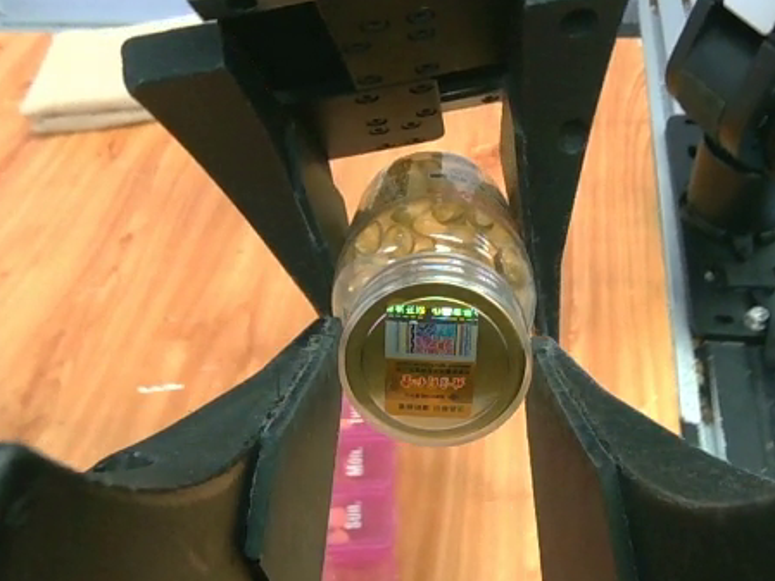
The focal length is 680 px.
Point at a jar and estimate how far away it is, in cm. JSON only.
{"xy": [435, 297], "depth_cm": 13.5}
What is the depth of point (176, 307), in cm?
43.2
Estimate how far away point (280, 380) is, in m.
0.107
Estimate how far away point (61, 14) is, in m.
0.764
